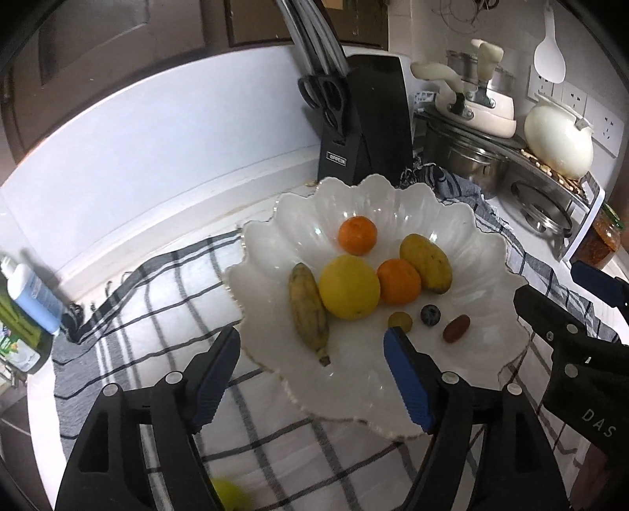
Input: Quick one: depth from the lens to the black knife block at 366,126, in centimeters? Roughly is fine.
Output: 27 centimeters
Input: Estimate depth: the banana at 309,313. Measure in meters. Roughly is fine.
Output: 0.21 meters
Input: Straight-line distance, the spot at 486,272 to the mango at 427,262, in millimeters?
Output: 76 millimeters
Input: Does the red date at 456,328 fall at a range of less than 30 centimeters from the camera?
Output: yes
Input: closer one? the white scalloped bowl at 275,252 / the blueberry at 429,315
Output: the blueberry
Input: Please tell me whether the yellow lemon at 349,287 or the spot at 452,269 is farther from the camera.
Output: the spot at 452,269
